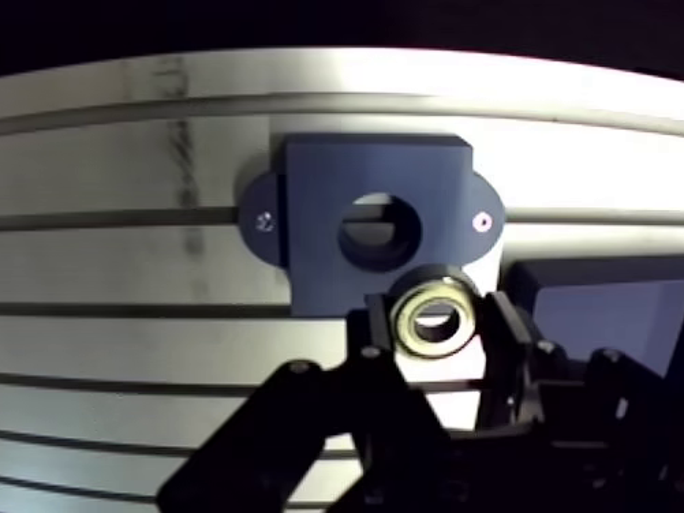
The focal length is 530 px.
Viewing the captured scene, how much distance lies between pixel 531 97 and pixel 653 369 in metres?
0.186

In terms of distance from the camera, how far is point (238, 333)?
25.9 centimetres

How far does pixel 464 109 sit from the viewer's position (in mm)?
225

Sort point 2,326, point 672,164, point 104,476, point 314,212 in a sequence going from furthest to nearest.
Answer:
point 104,476
point 2,326
point 672,164
point 314,212

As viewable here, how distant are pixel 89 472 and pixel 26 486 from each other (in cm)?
7.1

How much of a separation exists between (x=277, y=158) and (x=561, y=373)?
0.151 m

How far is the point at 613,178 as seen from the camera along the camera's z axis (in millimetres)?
234

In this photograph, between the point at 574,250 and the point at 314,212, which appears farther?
the point at 574,250

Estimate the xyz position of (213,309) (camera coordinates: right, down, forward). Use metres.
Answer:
(-0.065, 0.027, 0.259)

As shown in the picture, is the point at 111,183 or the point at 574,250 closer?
the point at 111,183

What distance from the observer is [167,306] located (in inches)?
10.14

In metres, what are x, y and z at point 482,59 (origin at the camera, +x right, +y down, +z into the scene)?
(0.061, -0.086, 0.210)

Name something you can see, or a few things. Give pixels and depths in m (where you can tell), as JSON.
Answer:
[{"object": "bearing", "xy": [437, 314]}, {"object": "empty round bore", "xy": [382, 232], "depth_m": 0.240}]

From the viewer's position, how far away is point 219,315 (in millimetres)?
257

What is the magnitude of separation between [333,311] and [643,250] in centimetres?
17.1

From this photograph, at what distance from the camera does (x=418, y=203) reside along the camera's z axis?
0.210m

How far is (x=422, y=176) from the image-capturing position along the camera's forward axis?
20.6 cm

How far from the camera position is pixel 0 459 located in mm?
296
